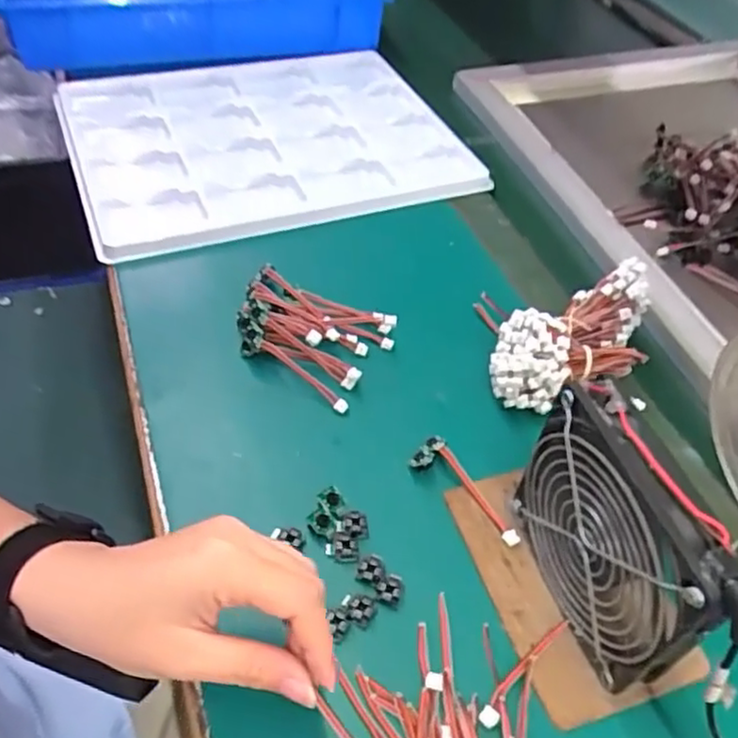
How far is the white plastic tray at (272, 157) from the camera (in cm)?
68.1
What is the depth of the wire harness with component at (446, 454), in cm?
42.6
